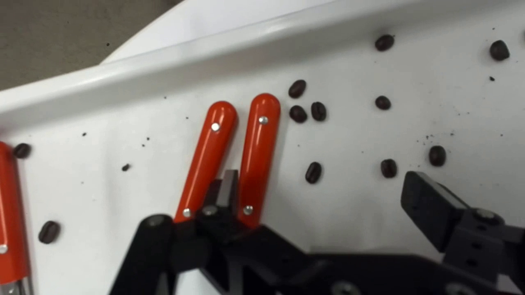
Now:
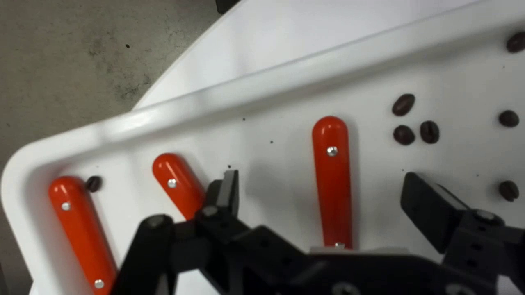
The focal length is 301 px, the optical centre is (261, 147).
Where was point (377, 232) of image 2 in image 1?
[276, 204]
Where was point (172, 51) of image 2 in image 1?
hidden
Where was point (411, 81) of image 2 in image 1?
[303, 70]
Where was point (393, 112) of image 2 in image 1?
[289, 94]
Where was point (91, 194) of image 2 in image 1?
[17, 160]
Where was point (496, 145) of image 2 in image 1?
[375, 125]
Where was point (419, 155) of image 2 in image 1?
[311, 132]
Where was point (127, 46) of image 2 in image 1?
hidden
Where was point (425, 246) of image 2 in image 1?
[320, 219]
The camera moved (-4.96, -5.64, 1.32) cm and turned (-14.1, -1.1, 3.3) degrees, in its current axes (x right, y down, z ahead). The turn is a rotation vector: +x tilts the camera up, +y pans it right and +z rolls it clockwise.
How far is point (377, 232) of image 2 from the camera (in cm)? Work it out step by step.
Match in image 1: (276, 204)
Lens distortion: small
Corrected for the turn = (276, 204) rotated by (14.1, 1.1, -3.3) degrees = (283, 128)
Shift in y = 128 - 232 = -104 px
Pixels from centre = 128 - 147 = -19 px
Depth = (focal length × move down - pixels from centre × move ahead) / shift = (301 × (-5.64) - (-19) × 1.32) / (-104) = (-1697.64 - (-25.08)) / (-104) = -1672.56 / (-104) = 16.1 cm
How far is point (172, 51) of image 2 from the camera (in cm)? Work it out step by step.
Match in image 1: hidden, so can't triangulate
Estimated depth ≈ 92.0 cm
